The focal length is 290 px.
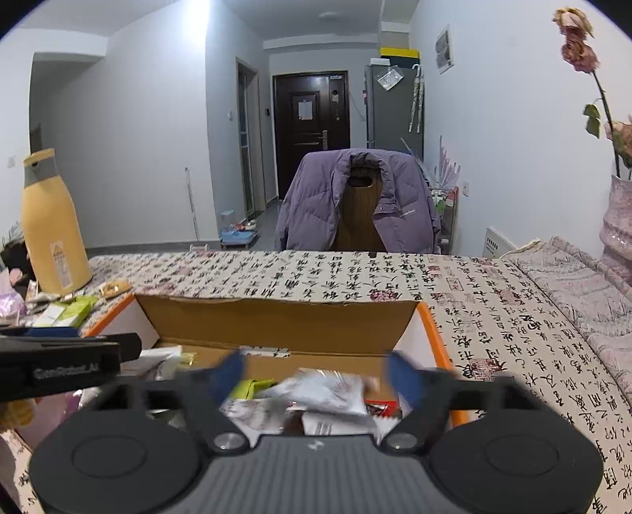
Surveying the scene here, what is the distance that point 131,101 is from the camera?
209.4cm

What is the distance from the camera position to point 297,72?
3649mm

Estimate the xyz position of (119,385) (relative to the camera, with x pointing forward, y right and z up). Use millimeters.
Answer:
(72, -61, -31)

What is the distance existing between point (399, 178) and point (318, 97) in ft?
12.518

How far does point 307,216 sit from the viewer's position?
1.076m

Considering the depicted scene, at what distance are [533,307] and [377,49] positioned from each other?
15.383 feet

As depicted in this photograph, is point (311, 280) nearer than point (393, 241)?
Yes

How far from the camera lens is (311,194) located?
3.466 feet

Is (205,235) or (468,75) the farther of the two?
(205,235)

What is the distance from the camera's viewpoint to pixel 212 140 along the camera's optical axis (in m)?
2.412

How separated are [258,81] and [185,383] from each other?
14.465 feet

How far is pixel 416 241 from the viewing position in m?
1.033

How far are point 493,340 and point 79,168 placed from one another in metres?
3.981

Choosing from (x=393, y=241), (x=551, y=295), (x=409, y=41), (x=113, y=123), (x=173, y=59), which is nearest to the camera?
(x=551, y=295)

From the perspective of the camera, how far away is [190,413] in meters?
0.065

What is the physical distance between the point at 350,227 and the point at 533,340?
2.845 ft

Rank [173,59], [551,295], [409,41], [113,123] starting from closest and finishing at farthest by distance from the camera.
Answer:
[551,295] < [173,59] < [113,123] < [409,41]

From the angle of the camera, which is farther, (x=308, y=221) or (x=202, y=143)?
(x=202, y=143)

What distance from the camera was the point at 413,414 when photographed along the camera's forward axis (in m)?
0.066

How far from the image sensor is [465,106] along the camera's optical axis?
1377 mm

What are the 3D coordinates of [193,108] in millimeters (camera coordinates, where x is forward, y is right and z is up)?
(2155, -1124, 1623)

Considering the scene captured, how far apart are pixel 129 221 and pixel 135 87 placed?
147.0cm

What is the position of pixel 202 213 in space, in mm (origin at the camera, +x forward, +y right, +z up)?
(2633, -1101, 702)
